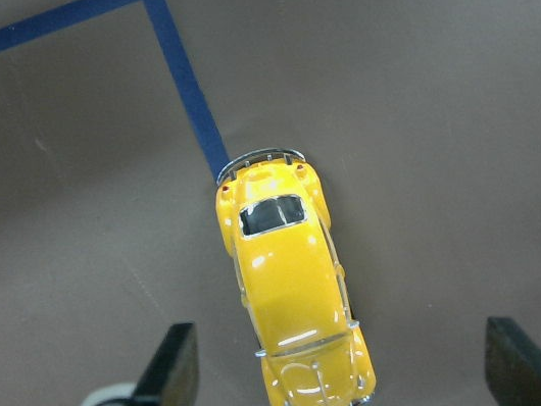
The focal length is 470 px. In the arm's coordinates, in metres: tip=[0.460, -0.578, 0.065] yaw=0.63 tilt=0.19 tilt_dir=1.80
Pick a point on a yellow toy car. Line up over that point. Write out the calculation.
Yellow toy car: at (273, 211)
Going straight down, the gripper lands at: (329, 313)
Offset right in the picture ≈ -0.021 m
Offset up in the picture ≈ 0.040 m
Picture right, in the arm's axes = (cos(yaw), sin(yaw)) = (cos(0.63), sin(0.63)) = (0.808, 0.589)
Picture up, in the arm's axes = (-sin(yaw), cos(yaw)) = (-0.589, 0.808)
Move = offset right * picture right + offset up * picture up = -0.021 * (0.808, 0.589) + 0.040 * (-0.589, 0.808) = (-0.041, 0.020) m
Goal = tip + move = (0.460, -0.578) + (-0.041, 0.020) = (0.419, -0.558) m
Distance to move = sqrt((-0.041)^2 + 0.020^2) = 0.046 m
Lined up before moving (within 0.02 m)? 0.046 >= 0.02, so no
